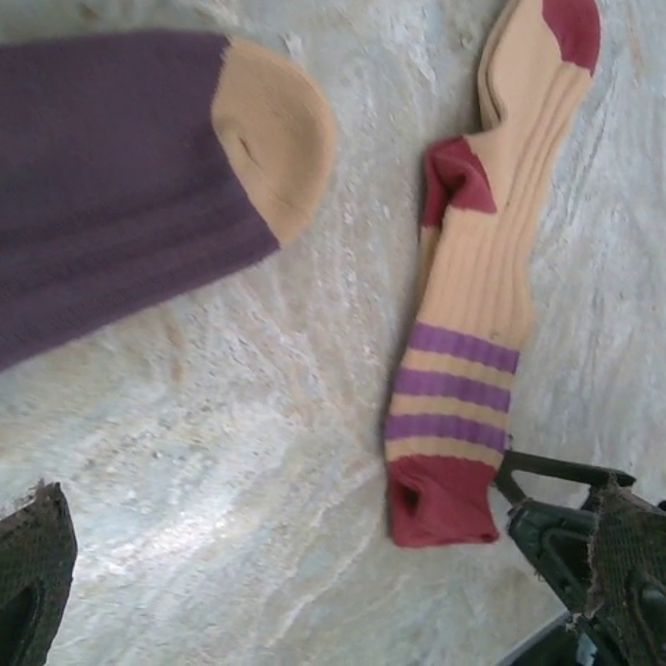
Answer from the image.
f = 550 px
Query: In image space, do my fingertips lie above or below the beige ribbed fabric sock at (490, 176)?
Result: In the photo, the fingertips are below the beige ribbed fabric sock at (490, 176).
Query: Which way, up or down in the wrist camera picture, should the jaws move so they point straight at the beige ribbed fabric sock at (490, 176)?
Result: Go up to aim at the beige ribbed fabric sock at (490, 176).
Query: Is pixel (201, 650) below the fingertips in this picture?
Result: Yes.
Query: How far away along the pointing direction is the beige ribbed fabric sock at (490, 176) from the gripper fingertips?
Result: Around 20.9 cm forward.
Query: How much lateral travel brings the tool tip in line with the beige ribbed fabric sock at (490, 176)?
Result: Best guess: 8.0 cm right.
